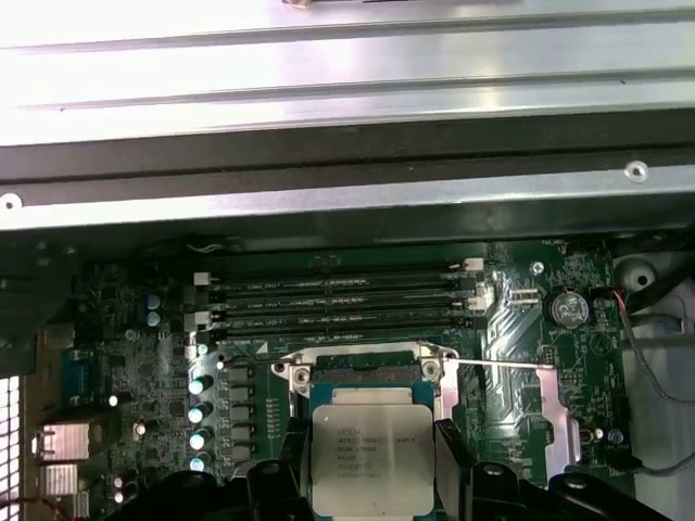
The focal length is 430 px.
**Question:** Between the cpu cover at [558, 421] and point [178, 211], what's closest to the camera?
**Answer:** Looks like point [178, 211].

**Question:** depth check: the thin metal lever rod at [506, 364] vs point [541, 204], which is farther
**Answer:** The thin metal lever rod at [506, 364] lies farther out.

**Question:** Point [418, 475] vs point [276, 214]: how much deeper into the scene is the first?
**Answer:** About 2.0 in.

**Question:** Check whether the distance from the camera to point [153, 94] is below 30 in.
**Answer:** Yes

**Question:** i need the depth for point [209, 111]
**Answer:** Point [209, 111] sits about 10.6 in away.

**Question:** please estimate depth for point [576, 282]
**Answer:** Its depth is about 9.5 in.

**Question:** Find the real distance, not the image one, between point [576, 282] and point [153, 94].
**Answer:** Straight line: 11.0 in.

